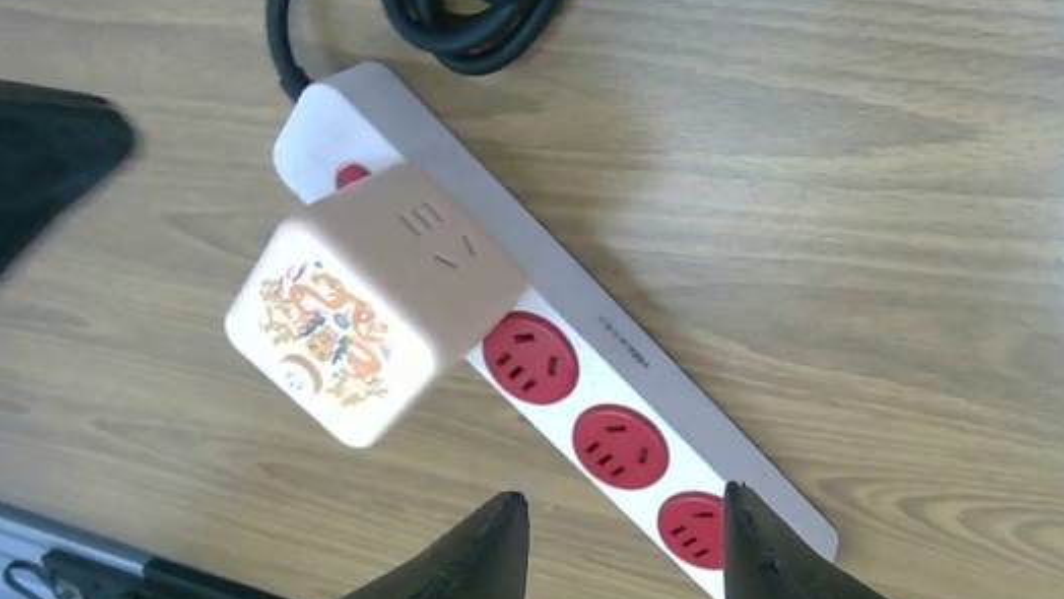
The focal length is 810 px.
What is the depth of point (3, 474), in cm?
53.1
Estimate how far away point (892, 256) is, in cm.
24.4
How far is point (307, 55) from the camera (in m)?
0.27
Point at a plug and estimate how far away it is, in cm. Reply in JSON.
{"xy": [378, 285], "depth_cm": 20.5}
